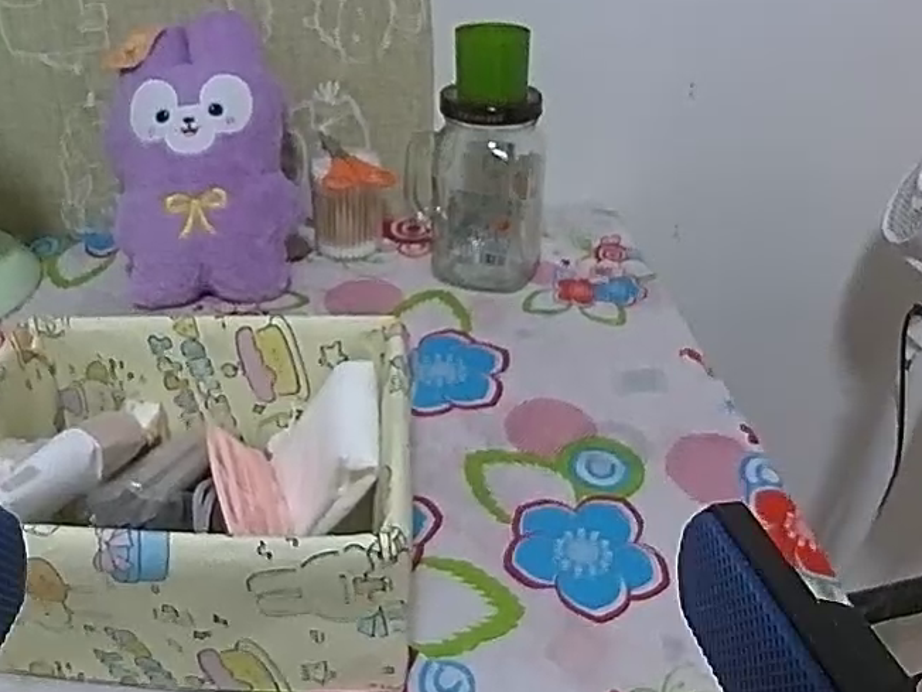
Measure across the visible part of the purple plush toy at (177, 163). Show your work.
True size: about 12.1 cm
Edge pixels: (116, 171), (280, 150)
Apparent size = sqrt((280 - 116)^2 + (171 - 150)^2) = 165 px
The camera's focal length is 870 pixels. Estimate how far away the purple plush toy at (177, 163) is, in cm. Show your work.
Distance from the camera = focal length * true size / apparent size = 870 * 12.1 / 165 = 63.8 cm
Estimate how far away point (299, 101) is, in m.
0.699
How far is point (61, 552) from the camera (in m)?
0.285
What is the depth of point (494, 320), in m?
0.589
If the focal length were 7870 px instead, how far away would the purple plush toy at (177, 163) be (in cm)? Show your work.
Distance from the camera = focal length * true size / apparent size = 7870 * 12.1 / 165 = 577.1 cm
